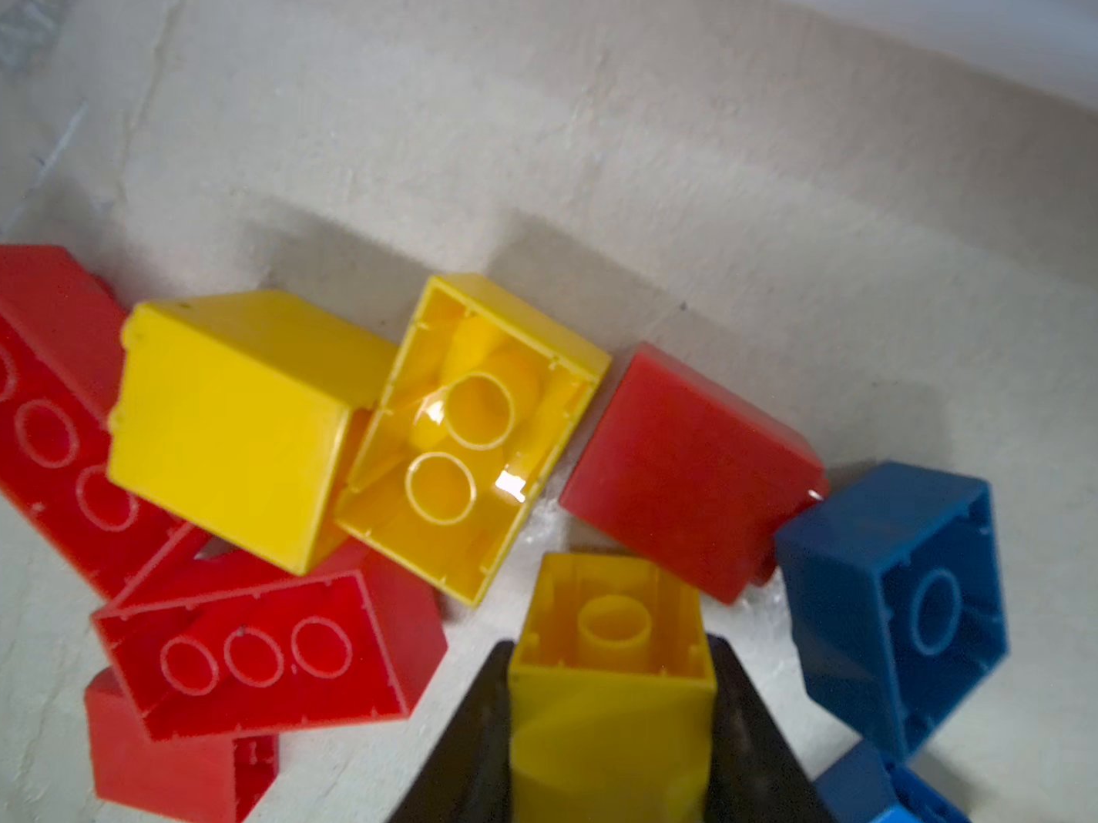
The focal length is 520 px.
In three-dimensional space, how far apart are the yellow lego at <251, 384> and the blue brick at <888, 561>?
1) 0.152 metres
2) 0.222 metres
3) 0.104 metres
3)
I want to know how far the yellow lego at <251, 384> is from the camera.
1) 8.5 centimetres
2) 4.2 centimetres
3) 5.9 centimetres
1)
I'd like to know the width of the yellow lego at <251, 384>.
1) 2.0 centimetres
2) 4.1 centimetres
2)
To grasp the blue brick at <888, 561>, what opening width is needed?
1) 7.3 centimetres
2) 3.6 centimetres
2)
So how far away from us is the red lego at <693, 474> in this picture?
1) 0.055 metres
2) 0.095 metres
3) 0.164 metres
2)
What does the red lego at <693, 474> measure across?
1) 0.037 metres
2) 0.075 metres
1)
